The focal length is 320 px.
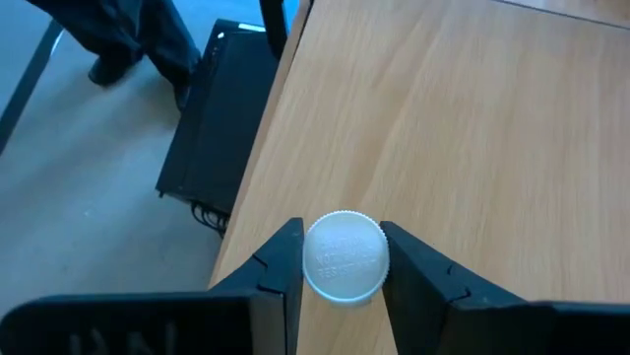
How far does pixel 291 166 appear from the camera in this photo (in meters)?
0.174

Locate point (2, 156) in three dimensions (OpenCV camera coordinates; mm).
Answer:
(-1147, -87, 1150)

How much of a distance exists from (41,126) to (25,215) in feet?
1.089

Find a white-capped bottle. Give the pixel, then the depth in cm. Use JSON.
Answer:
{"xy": [345, 255], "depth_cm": 9.3}

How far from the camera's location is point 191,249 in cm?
104.4

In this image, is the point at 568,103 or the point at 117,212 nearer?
the point at 568,103

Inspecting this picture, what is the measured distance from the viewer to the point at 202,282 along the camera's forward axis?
1.017m

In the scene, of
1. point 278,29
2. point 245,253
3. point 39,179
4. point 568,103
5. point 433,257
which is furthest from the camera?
point 39,179

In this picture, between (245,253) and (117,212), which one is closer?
(245,253)

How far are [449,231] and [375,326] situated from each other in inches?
2.40

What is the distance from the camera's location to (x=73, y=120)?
117.8 cm

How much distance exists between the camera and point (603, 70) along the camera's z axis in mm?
190

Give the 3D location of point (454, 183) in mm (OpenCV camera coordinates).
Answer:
(74, 2, 172)

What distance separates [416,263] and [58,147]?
1.459 meters

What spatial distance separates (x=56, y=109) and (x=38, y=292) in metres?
0.656

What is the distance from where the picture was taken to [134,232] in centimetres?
106.2

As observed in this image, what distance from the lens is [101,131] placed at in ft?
3.814

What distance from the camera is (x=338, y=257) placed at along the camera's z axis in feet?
0.306
